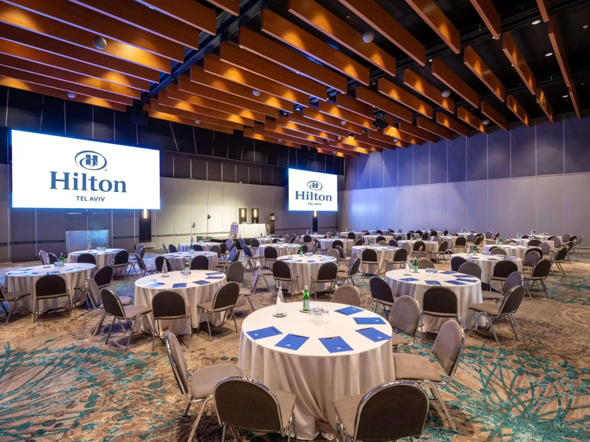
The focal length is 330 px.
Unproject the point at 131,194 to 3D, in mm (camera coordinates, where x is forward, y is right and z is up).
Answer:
(12192, -6245, 994)

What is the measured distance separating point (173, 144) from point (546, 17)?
42.5ft

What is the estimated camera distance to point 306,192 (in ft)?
62.7

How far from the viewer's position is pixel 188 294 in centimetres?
479

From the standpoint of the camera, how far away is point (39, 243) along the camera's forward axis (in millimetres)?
11722

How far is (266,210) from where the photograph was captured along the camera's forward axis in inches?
734

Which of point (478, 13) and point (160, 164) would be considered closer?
point (478, 13)

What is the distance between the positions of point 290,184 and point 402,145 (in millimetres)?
6721

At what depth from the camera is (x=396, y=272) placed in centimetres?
573

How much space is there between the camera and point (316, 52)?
23.3ft

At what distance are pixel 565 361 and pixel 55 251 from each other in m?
14.7

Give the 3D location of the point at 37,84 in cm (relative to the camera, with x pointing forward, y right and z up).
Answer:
(932, -764, 403)

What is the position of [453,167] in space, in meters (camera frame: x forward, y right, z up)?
(17.75, 8.41, 2.83)

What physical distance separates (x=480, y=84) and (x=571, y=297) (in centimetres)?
738

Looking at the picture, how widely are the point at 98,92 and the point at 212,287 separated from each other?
799cm

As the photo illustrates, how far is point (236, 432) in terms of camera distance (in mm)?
2594

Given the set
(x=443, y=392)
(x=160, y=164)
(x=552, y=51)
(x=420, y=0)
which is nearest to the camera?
(x=443, y=392)

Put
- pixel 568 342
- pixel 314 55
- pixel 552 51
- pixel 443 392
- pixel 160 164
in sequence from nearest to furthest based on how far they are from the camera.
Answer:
1. pixel 443 392
2. pixel 568 342
3. pixel 314 55
4. pixel 552 51
5. pixel 160 164

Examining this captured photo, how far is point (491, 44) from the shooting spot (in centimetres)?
851

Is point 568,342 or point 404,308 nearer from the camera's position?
point 404,308

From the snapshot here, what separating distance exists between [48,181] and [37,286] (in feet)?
22.1

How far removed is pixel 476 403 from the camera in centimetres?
326

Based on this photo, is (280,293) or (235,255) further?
(235,255)
